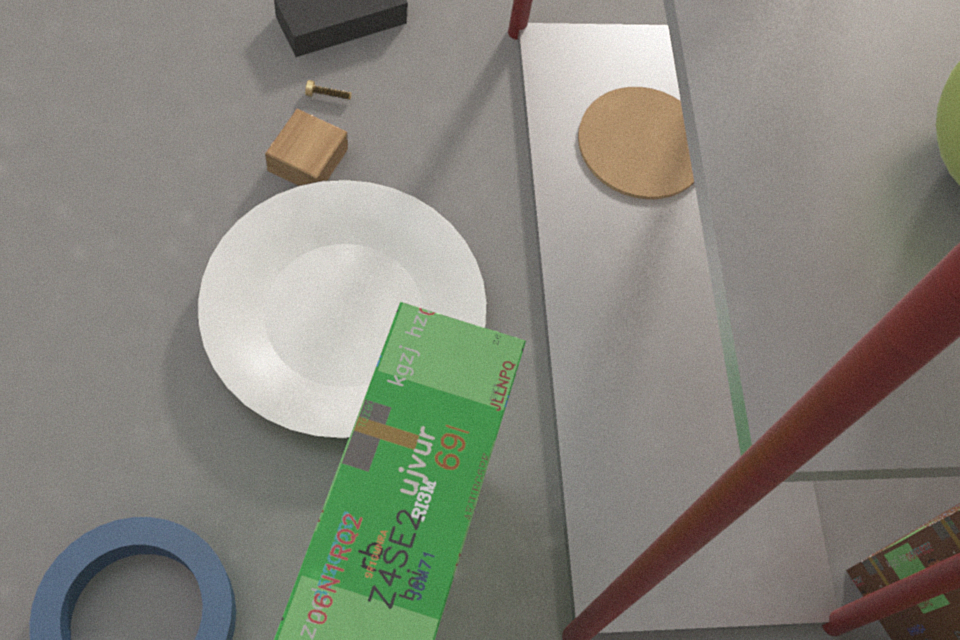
the bolt located at (325, 91) depth value: 76.9 centimeters
the point at (724, 339) z distance from camera: 36.5 centimeters
the bolt located at (325, 91) ↔ the coaster located at (637, 143) distance: 22.7 centimeters
